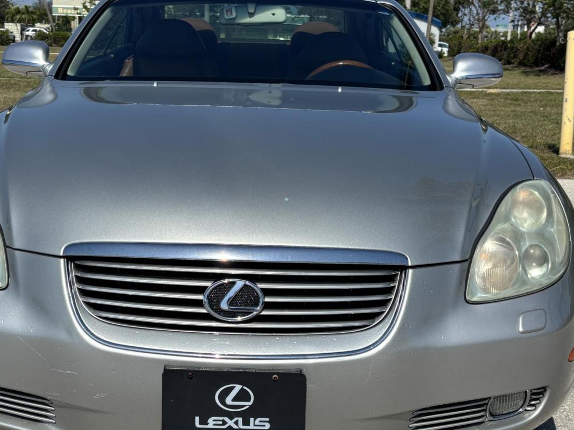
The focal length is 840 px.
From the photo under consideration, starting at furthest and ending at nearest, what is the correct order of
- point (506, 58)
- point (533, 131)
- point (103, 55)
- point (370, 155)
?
1. point (506, 58)
2. point (533, 131)
3. point (103, 55)
4. point (370, 155)

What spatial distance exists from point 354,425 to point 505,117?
1221 cm

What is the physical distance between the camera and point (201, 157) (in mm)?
2164

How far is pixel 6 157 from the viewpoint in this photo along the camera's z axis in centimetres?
218

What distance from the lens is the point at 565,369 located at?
208 centimetres

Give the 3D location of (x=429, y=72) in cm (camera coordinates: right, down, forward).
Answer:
(55, -56, 330)

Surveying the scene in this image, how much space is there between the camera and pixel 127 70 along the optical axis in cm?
321

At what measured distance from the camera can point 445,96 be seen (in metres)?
3.04

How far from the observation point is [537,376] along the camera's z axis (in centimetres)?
201

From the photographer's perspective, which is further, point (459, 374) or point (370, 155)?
point (370, 155)

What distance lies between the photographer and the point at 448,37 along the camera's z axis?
236ft

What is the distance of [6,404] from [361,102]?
1.49 meters

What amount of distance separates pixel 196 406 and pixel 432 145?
3.38 feet

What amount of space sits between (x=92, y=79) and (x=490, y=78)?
5.49 ft

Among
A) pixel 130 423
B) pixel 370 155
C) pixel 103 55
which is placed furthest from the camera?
pixel 103 55

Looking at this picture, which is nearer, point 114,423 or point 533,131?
point 114,423

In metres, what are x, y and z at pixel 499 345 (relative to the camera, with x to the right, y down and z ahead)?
(0.48, 0.30, 1.93)

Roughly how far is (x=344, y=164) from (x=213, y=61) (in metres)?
1.26

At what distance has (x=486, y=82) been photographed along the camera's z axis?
360 centimetres

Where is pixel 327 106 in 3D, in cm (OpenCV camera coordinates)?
(13, -35, 271)

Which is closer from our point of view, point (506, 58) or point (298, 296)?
point (298, 296)

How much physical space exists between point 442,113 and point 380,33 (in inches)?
37.7

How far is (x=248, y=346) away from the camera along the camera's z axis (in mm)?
1824
